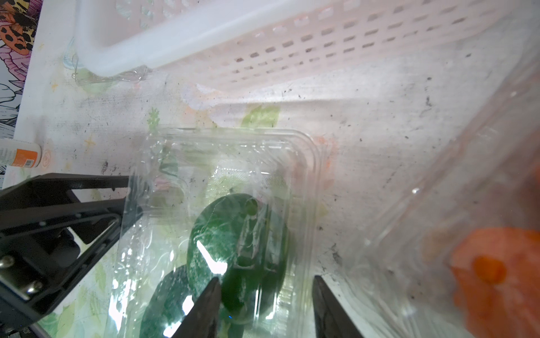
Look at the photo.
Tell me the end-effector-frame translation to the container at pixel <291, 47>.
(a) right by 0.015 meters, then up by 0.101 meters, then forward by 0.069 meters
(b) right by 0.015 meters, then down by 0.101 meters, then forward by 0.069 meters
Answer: (a) right by 0.015 meters, then up by 0.101 meters, then forward by 0.069 meters
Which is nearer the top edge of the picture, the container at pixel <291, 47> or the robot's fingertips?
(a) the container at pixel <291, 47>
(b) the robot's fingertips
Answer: (a) the container at pixel <291, 47>
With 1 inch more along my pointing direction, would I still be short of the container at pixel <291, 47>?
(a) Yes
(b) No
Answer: (a) Yes
